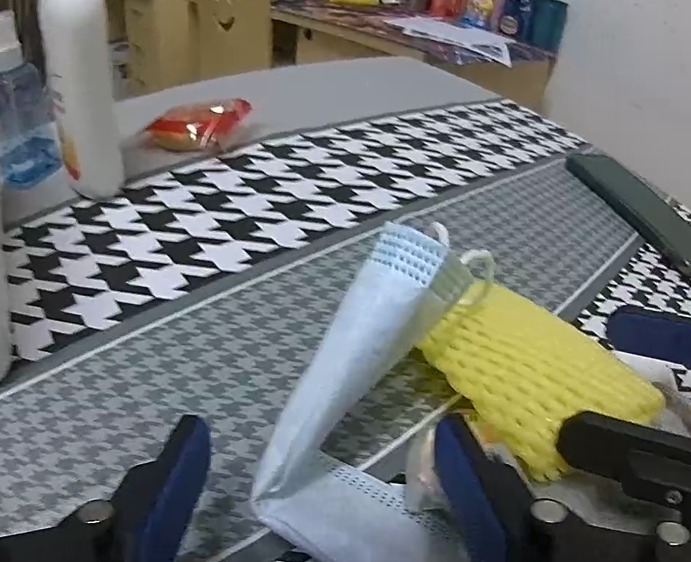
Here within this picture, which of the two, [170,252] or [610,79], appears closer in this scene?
[170,252]

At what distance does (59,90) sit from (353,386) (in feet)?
0.76

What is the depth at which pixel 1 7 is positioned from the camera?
6.789ft

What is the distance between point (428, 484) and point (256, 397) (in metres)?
0.07

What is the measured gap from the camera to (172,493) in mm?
82

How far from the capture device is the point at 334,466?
147 millimetres

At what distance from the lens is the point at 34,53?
225.7 cm

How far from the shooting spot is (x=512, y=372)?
0.481 feet

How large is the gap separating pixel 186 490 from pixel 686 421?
18.5 centimetres

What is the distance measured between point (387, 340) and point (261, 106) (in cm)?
33.0

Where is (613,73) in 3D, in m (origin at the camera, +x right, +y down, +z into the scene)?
(0.668, -0.520, 0.894)

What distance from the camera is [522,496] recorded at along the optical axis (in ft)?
0.27

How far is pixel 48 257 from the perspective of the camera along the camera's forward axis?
0.21 m

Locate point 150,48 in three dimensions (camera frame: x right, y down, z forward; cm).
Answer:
(-75.0, -92.8, 149.4)

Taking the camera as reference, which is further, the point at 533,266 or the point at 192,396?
the point at 533,266

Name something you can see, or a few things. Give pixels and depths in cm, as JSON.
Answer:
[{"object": "blue face mask", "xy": [354, 381], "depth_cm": 11.6}, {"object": "small spray bottle", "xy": [20, 116], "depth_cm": 23.7}]

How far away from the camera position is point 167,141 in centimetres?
30.2

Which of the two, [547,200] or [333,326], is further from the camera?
[547,200]
